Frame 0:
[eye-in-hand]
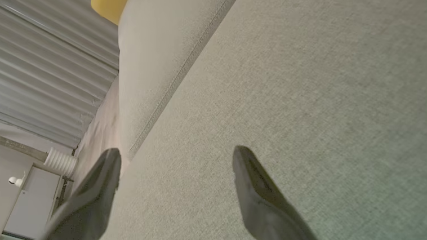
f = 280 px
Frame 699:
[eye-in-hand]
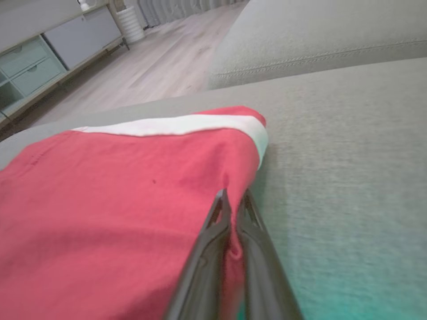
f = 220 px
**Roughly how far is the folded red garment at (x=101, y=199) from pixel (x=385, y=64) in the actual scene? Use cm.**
27.3 cm

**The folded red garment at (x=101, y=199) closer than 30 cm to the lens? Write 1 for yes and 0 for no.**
1

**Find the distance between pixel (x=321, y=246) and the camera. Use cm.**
9.6 cm

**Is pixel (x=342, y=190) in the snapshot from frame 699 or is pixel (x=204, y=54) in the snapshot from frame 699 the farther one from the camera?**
pixel (x=204, y=54) in the snapshot from frame 699

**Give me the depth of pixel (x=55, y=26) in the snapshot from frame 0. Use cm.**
321.2 cm

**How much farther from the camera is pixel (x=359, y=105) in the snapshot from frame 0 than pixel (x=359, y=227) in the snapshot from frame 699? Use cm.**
6.5 cm

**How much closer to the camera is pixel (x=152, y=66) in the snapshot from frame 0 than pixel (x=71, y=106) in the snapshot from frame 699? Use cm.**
119.4 cm

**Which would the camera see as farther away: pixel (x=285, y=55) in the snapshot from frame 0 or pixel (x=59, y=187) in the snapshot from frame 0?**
pixel (x=59, y=187) in the snapshot from frame 0

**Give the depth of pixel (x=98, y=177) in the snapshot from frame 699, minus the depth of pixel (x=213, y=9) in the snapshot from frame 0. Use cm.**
-40.1 cm

